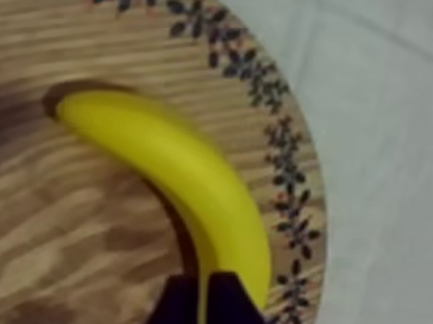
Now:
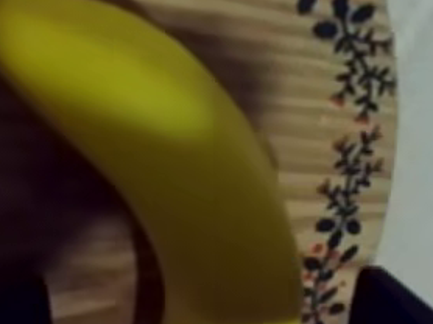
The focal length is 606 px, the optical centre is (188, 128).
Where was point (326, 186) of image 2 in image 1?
[268, 156]
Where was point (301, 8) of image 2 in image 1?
[212, 64]
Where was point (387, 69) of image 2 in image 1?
[278, 79]
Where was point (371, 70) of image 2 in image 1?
[268, 83]
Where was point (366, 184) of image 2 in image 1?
[296, 149]
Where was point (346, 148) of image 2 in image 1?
[272, 131]
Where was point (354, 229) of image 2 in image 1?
[301, 179]
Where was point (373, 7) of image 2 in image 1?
[254, 50]
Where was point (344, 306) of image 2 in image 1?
[319, 231]
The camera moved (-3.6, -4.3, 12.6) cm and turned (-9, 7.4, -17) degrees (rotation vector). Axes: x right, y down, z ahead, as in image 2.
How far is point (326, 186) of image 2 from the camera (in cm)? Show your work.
Match in image 1: (268, 156)
Lens distortion: small
With the camera's turn undone = (268, 156) rotated by (9, -7.4, 17) degrees = (193, 73)
Parallax in x = 193 − 326 = -133 px
Pixels from centre = 193 − 188 = 5 px
Depth = (focal length × move right − pixels from centre × move ahead) / parallax = (606 × (-3.6) − 5 × 12.6) / (-133) = (-2181.6 − 63) / (-133) = -2244.6 / (-133) = 16.9 cm
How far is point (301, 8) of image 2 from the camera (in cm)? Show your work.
Match in image 1: (212, 64)
Lens distortion: small
With the camera's turn undone = (212, 64) rotated by (9, -7.4, 17) degrees = (167, -35)
Parallax in x = 167 − 301 = -134 px
Pixels from centre = 167 − 188 = -21 px
Depth = (focal length × move right − pixels from centre × move ahead) / parallax = (606 × (-3.6) − (-21) × 12.6) / (-134) = (-2181.6 − (-264.6)) / (-134) = -1917 / (-134) = 14.3 cm
